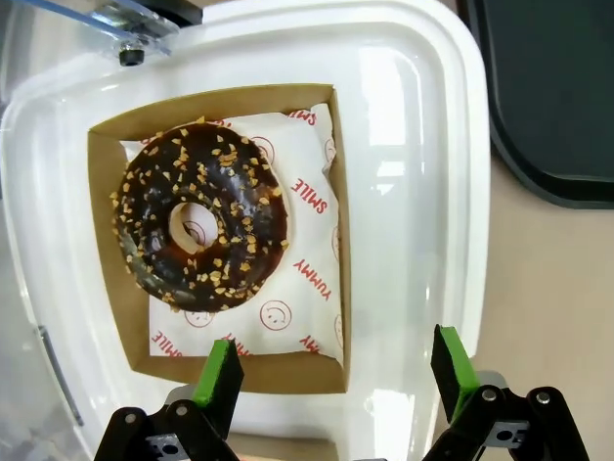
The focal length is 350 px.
In this photo, of the spot at (51,237) and the matt brown cardboard holder at pixel (127,318), the one closer to the camera is the matt brown cardboard holder at pixel (127,318).
In this photo, of the spot at (463,32) and the spot at (174,322), the one closer to the camera is the spot at (463,32).
Measured point to point, the spot at (567,161) and the spot at (463,32) are 0.094 meters apart.
In this image, the depth of the white paper liner at pixel (308,240) is roughly 0.184 meters.
The distance from the camera to the spot at (284,176) is 0.178 meters.
Taking depth into account, the spot at (550,313) and the matt brown cardboard holder at pixel (127,318) are 0.257 meters apart.
In camera coordinates, the spot at (315,137) has a depth of 0.167 meters.
